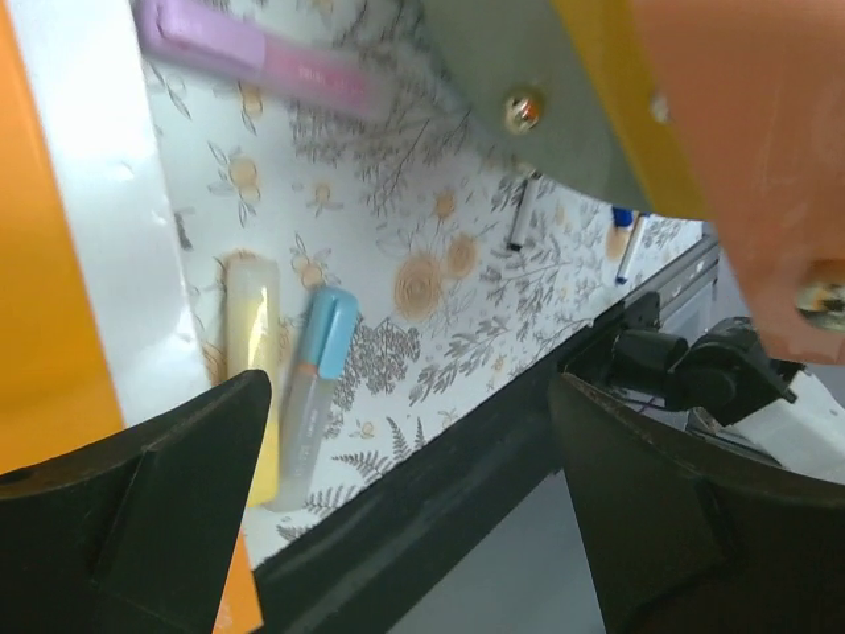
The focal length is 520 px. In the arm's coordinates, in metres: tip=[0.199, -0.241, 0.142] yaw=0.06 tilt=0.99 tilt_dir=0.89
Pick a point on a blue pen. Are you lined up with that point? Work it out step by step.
Blue pen: at (333, 320)
Spot straight below the gripper: (215, 320)
Offset right in the image ≈ 0.053 m
Offset up in the image ≈ -0.005 m
Image right, in the arm's axes = (cos(yaw), sin(yaw)) = (cos(0.06), sin(0.06)) = (0.998, 0.060)
Image up, in the arm's axes = (-sin(yaw), cos(yaw)) = (-0.060, 0.998)
Move = offset right * image right + offset up * image up = 0.053 * (0.998, 0.060) + (-0.005) * (-0.060, 0.998) = (0.053, -0.002) m
Target = tip + move = (0.199, -0.241) + (0.053, -0.002) = (0.252, -0.243) m
Distance to move = sqrt(0.053^2 + (-0.002)^2) = 0.053 m
Lined up (within 0.02 m)? 0.053 >= 0.02, so no
